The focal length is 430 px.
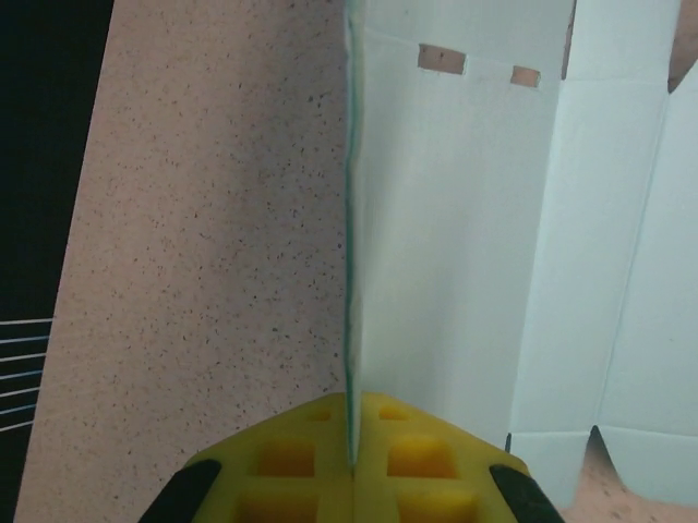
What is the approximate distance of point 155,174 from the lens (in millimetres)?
375

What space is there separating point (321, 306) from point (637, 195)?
0.193 metres

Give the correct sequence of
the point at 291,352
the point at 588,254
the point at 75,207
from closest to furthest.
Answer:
1. the point at 588,254
2. the point at 291,352
3. the point at 75,207

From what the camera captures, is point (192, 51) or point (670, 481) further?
point (192, 51)

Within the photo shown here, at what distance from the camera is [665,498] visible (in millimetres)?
202

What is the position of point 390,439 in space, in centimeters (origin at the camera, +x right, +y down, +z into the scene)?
(0.7, 3.0, 7.0)

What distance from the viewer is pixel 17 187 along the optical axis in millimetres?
380

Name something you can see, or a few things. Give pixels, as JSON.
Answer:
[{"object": "paper box", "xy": [469, 262]}]

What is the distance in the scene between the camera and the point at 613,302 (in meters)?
0.193

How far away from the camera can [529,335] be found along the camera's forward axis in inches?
7.72

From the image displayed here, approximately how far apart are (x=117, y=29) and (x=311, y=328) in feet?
1.162

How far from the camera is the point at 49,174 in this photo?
1.309ft

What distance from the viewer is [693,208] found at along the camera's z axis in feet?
0.594

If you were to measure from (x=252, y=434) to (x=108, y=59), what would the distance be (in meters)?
0.464

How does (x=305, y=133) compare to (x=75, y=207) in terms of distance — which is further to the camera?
(x=75, y=207)

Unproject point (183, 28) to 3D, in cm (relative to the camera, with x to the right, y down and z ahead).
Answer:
(-14.5, -20.3, 36.8)

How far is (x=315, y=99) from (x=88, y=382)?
1.108 ft

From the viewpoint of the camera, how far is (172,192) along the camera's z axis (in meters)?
0.364
